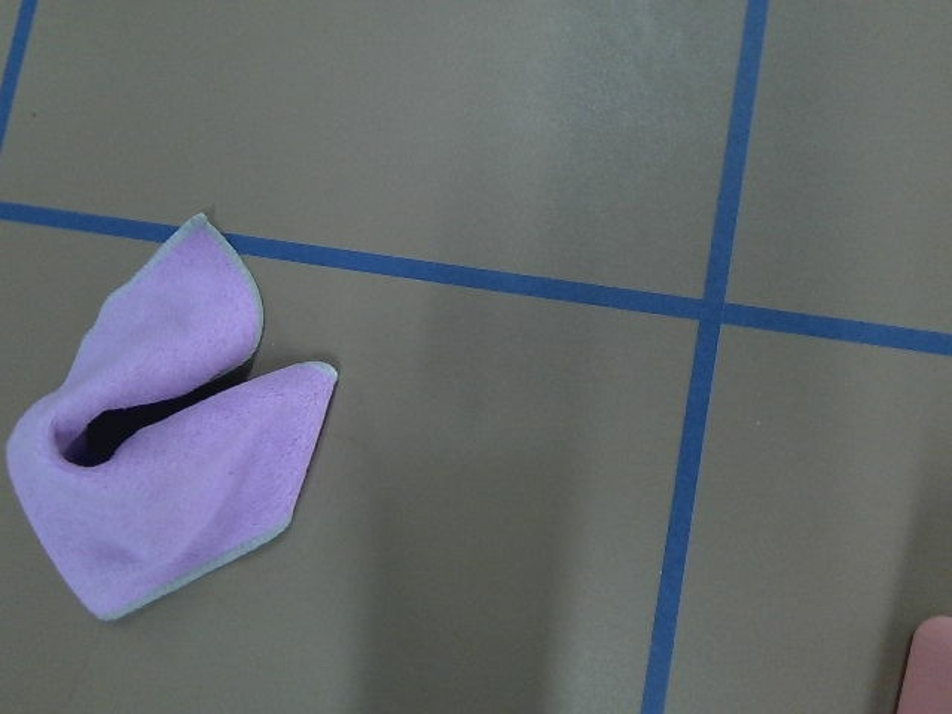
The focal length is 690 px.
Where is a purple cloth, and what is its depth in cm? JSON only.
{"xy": [200, 487], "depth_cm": 30.6}
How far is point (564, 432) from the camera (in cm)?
32.7
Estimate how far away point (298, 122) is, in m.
0.36
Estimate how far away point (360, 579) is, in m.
0.33
